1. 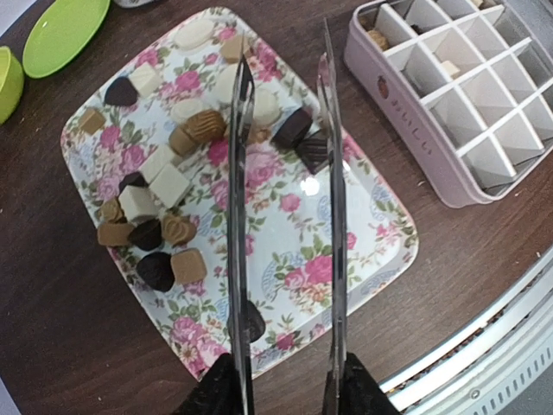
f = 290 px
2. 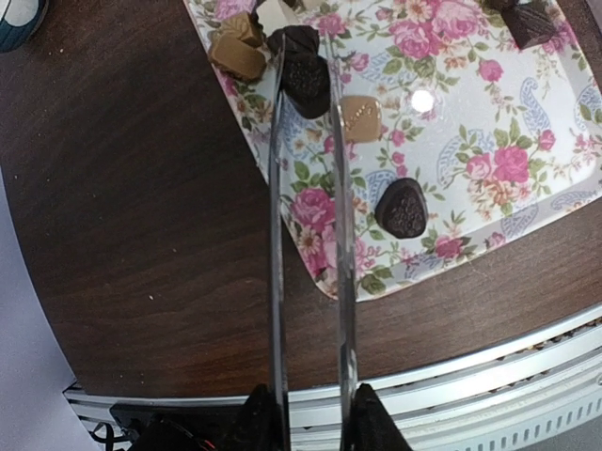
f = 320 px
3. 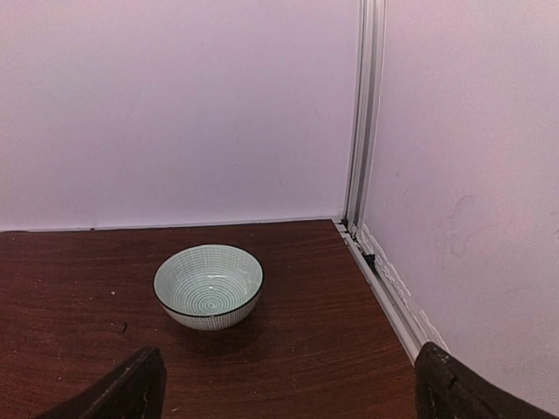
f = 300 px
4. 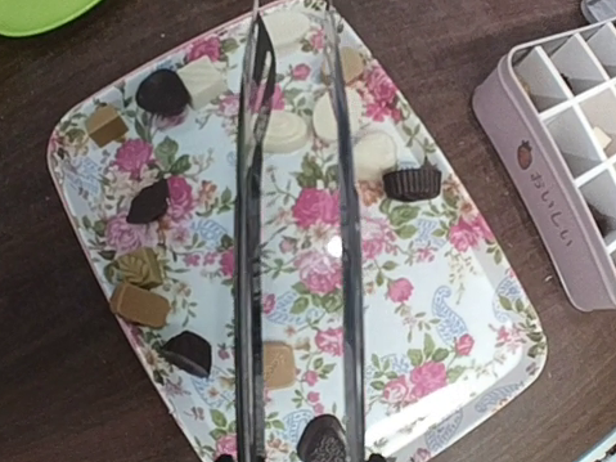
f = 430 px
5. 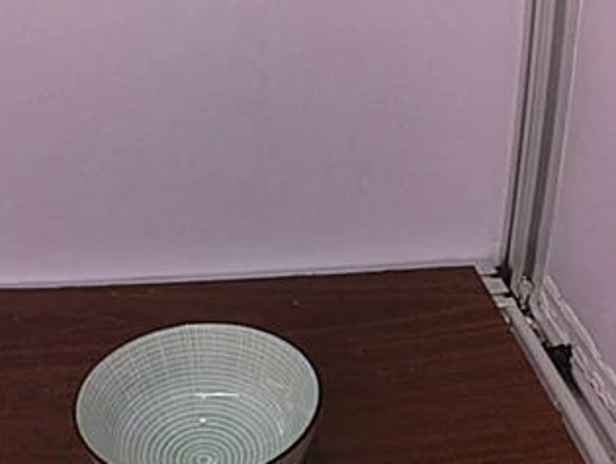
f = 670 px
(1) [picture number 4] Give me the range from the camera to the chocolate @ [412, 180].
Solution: 24.3 centimetres
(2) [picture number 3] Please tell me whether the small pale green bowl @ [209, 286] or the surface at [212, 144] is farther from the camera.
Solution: The surface at [212, 144]
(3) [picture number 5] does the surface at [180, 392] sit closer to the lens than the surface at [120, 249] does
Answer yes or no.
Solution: Yes
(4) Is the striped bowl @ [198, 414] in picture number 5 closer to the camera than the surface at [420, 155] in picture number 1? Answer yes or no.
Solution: No
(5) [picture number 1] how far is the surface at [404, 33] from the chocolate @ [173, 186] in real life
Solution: 22.4 centimetres
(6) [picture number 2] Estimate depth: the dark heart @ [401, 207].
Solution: 16.3 centimetres
